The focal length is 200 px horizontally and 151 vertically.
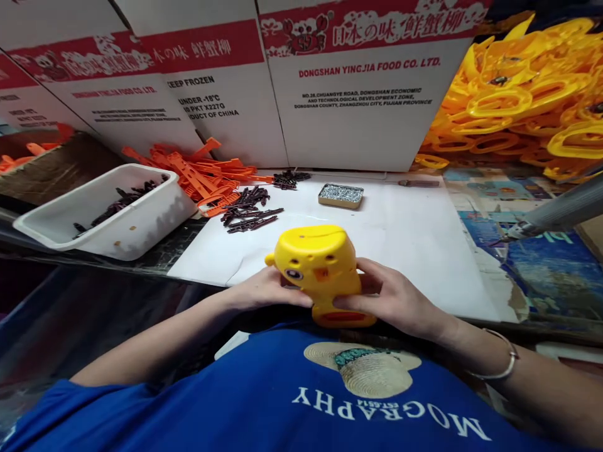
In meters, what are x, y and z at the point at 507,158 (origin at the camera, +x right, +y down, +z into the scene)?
(0.518, -0.224, 0.511)

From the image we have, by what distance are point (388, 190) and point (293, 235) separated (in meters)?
0.35

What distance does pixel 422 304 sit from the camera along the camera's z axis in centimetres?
20.3

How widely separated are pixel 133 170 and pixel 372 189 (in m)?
0.54

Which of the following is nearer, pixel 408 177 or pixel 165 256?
pixel 165 256

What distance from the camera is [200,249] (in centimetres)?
39.2

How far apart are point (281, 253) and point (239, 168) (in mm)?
405

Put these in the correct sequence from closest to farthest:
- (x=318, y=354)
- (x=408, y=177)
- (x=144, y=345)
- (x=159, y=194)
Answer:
(x=318, y=354) → (x=144, y=345) → (x=159, y=194) → (x=408, y=177)

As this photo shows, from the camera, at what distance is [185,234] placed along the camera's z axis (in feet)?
1.39

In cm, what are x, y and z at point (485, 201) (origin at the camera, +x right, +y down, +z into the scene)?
(38.3, -6.8, 42.1)

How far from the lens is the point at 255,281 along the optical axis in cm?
24.9

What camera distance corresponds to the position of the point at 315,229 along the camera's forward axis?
21.1 cm

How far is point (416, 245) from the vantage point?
1.189 ft

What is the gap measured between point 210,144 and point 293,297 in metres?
0.46

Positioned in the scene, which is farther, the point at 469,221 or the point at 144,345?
the point at 469,221

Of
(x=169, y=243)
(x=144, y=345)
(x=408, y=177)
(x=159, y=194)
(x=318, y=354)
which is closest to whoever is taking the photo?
(x=318, y=354)

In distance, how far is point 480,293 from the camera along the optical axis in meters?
0.30

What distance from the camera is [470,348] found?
0.19 meters

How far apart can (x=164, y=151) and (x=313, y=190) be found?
14.92 inches

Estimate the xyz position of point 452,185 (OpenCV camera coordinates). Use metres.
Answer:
(0.343, -0.121, 0.459)

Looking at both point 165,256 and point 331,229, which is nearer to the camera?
point 331,229

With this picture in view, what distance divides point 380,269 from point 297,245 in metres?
0.11

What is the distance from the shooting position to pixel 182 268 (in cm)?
37.1
